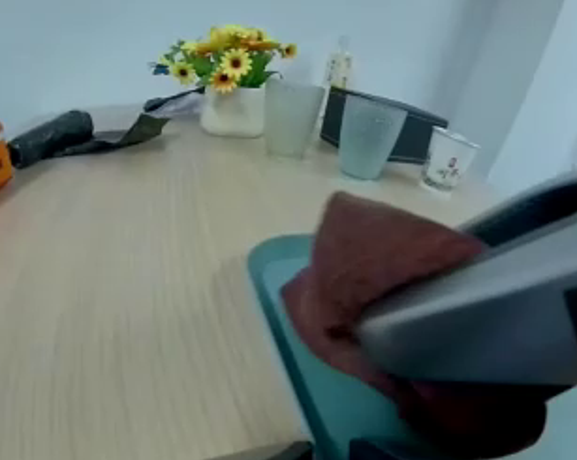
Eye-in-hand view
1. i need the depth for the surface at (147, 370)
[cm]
It's about 11.6 cm away.
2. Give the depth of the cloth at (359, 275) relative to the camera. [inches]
I'd say 3.4 in.
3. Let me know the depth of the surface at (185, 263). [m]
It's 0.186 m away.
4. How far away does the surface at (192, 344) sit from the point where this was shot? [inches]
5.2 in, roughly.
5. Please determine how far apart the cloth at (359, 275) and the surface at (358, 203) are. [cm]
I'd say 2.6 cm.
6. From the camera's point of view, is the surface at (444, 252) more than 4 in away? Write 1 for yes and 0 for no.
0
